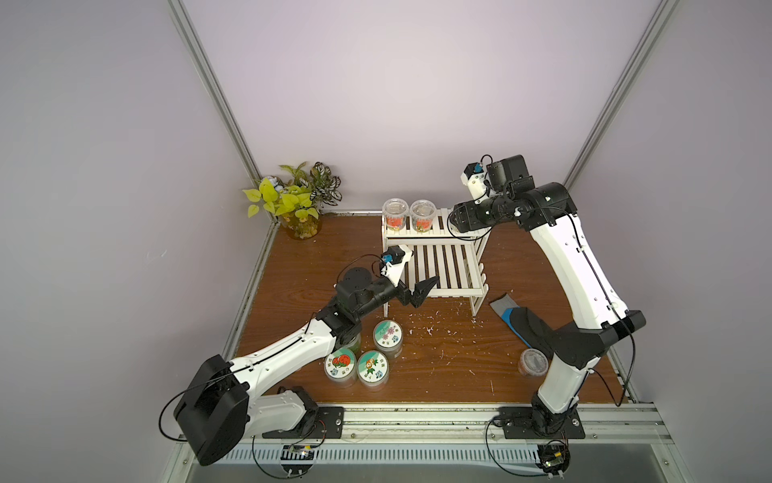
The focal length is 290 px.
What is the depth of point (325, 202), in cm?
102.0
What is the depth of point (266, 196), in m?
0.969
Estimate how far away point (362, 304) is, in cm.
60.1
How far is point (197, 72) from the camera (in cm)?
81.2
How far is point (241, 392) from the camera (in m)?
0.415
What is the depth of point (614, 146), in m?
0.983
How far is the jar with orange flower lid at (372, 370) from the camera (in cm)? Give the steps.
Real size ≈ 8.5 cm
Opposite edges: (356, 370), (389, 370)
Apparent size = 389 - 356 = 33 px
Distance = focal length · real size / apparent size = 290 · 8.5 / 33 = 74.7 cm
